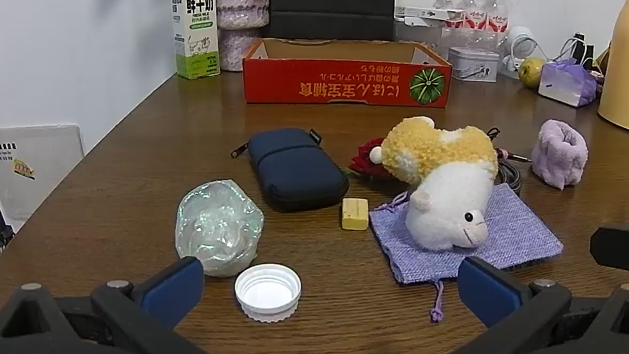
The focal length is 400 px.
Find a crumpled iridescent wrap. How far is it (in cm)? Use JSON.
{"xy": [218, 228], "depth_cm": 24.0}
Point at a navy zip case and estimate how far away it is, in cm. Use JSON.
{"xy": [295, 166], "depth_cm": 36.5}
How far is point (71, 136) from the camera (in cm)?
95.1
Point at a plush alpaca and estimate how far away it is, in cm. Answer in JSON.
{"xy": [440, 190], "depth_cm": 28.2}
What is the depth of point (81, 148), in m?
0.98
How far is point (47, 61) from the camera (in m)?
0.86
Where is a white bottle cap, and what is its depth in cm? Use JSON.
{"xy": [268, 292], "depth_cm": 23.5}
